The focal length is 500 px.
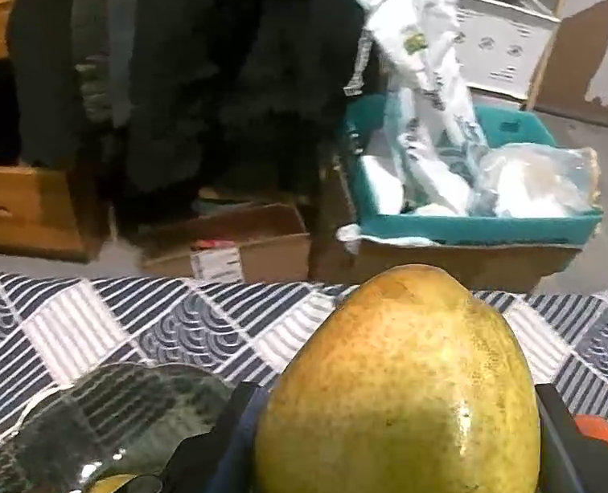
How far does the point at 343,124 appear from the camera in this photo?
0.670 meters

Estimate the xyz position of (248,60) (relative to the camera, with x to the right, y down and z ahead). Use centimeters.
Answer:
(-7.9, -24.5, 62.2)

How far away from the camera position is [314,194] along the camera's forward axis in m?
0.803

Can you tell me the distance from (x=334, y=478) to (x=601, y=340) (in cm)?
45.3

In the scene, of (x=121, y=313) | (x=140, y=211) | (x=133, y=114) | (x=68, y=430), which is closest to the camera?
(x=68, y=430)

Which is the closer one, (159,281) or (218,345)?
(218,345)

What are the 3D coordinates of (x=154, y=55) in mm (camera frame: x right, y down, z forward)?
(-172, -209, 501)

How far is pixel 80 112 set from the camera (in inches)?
23.01

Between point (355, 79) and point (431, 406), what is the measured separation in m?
0.521

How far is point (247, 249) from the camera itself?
772 millimetres

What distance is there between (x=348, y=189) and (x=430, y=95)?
6.22 inches

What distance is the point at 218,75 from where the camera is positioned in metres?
0.585

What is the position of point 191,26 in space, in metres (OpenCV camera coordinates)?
(-0.129, -0.234, 0.487)

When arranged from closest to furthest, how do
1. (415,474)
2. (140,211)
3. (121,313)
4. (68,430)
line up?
1. (415,474)
2. (68,430)
3. (121,313)
4. (140,211)

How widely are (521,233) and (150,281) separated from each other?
1.481 ft

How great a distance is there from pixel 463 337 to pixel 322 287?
1.119 feet

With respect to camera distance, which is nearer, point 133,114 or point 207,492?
point 207,492

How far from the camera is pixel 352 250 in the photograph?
0.597m

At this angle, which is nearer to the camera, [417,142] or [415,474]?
[415,474]

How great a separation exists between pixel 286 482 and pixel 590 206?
0.648 m

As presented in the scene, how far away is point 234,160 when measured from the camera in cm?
73.4

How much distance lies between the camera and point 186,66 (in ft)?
1.715

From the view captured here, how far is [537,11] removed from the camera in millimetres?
727
